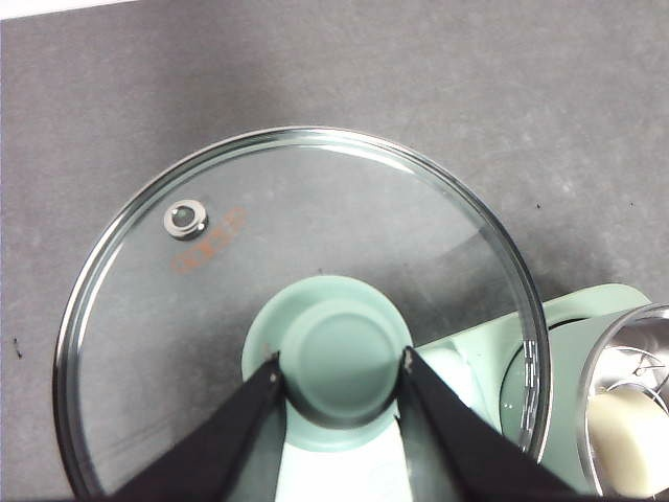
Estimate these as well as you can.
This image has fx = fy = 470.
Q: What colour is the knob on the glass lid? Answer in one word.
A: Green
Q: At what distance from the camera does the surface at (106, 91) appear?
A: The surface at (106, 91) sits about 41.1 cm away.
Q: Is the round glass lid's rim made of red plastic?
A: No, the rim is silvery metal.
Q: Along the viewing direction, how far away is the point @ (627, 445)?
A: 28.7 cm, roughly.
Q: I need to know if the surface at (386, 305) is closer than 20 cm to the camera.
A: Yes.
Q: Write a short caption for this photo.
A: Gripper holding a glass lid's knob
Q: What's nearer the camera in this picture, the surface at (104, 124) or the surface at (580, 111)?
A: That's the surface at (104, 124).
